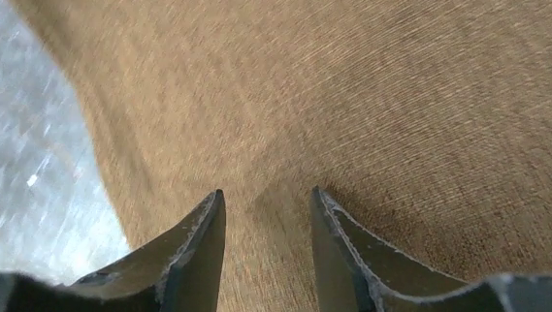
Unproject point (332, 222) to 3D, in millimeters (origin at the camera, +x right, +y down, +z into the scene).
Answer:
(15, 18, 111)

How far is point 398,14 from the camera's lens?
0.457 feet

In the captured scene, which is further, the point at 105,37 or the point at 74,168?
the point at 74,168

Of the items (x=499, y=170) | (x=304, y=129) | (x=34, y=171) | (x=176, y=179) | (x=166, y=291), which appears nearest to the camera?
(x=166, y=291)

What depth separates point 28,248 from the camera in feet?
0.81

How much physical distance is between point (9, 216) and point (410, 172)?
24.0cm

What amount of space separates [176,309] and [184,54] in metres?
0.13

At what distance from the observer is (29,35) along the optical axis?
9.43 inches

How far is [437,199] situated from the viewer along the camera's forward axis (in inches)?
5.31

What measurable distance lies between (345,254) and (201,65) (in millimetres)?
115

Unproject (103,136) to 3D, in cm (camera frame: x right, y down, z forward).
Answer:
(-8.4, -1.0, 20.3)

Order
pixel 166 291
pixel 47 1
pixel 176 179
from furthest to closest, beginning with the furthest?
pixel 47 1 > pixel 176 179 > pixel 166 291

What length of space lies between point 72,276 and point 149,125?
0.10 metres

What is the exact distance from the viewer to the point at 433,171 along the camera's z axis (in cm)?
13.6

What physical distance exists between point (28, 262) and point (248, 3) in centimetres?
20.0

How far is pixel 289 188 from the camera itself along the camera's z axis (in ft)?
0.52

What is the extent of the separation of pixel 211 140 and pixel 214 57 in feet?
0.11

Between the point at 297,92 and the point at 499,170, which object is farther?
the point at 297,92

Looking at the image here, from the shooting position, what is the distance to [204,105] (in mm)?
176

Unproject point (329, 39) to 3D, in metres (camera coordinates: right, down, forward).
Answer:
(0.019, -0.042, 0.150)

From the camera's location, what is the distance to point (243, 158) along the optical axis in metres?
0.17

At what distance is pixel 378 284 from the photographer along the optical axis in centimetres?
7.1

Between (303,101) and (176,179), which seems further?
(176,179)
